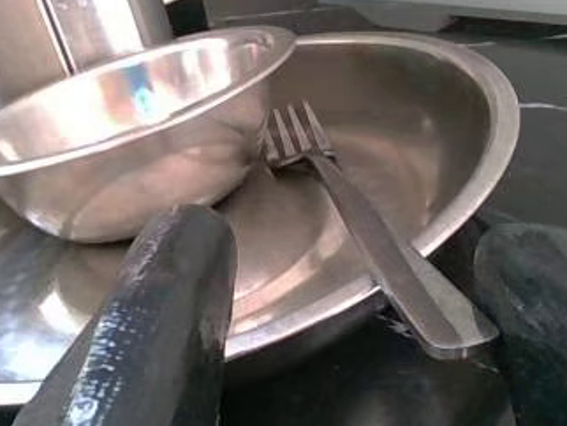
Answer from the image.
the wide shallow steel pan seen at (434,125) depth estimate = 8.7in.
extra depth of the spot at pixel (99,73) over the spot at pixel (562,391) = 8.2in.
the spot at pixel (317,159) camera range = 8.8in.
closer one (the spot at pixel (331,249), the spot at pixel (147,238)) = The spot at pixel (147,238).
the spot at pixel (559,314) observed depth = 3.0in.
